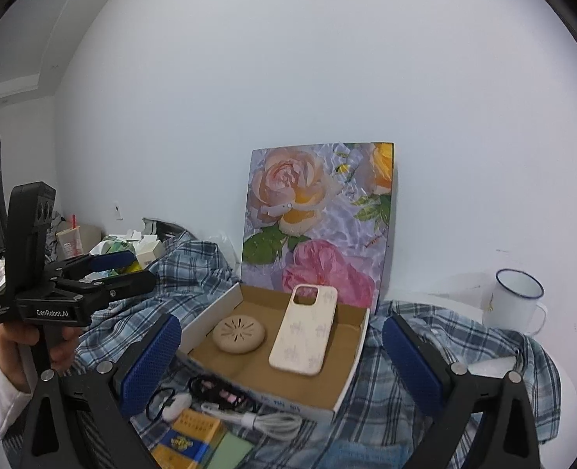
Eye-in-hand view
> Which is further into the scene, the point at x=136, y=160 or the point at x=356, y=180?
the point at x=136, y=160
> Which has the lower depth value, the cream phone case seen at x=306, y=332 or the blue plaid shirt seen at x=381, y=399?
the blue plaid shirt
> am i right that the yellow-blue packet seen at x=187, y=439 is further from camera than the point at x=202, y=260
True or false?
false
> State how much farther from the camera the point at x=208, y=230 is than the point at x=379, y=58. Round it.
33cm
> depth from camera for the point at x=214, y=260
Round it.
54cm
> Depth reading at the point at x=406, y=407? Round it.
20cm
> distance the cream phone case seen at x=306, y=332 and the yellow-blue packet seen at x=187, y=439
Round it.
21cm
